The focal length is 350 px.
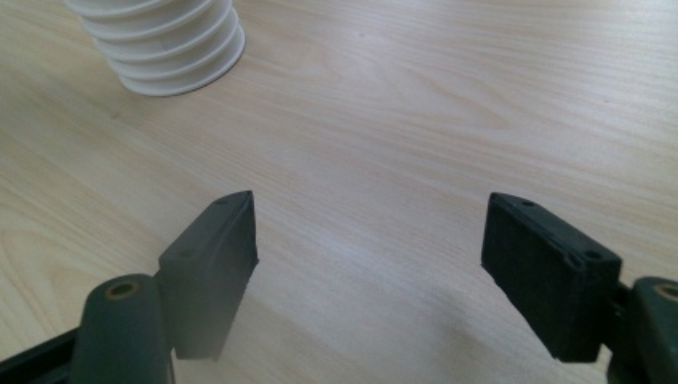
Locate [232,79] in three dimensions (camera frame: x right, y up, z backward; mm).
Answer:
(-66, 70, -216)

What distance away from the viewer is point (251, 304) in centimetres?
13.5

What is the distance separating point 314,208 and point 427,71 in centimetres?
10.9

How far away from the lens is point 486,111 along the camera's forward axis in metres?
0.180

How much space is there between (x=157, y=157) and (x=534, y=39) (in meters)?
0.229

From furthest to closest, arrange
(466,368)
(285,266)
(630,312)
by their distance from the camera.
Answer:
(285,266)
(466,368)
(630,312)

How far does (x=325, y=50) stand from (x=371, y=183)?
0.109 metres

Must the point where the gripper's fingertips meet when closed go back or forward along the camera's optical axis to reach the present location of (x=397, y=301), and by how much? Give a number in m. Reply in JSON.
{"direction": "forward", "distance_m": 0.018}

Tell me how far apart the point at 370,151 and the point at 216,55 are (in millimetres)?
114

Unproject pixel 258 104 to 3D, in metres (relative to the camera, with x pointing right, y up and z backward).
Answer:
(-0.046, 0.050, -0.200)

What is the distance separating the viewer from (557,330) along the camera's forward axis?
0.072 m

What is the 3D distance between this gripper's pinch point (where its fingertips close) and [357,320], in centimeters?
4.4

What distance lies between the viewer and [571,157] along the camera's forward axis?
0.159 metres

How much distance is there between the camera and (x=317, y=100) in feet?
0.647

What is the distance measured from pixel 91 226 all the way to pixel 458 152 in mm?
178

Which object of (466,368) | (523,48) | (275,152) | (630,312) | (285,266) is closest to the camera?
(630,312)

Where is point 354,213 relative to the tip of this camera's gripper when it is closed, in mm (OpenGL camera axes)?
(-2, -3, -41)

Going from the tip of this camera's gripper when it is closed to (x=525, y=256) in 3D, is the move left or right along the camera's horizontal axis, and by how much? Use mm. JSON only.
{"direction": "right", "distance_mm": 35}

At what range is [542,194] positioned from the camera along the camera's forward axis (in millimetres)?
150

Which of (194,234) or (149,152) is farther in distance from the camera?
(149,152)

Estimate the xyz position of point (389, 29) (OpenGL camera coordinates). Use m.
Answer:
(0.034, 0.107, -0.228)

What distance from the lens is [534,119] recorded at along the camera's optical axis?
0.568 ft

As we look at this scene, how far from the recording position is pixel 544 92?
18.3 cm

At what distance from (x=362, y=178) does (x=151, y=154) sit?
0.378ft

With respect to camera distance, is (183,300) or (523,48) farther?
(523,48)

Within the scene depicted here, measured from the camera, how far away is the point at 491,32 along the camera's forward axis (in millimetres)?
216

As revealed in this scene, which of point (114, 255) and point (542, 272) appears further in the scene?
point (114, 255)
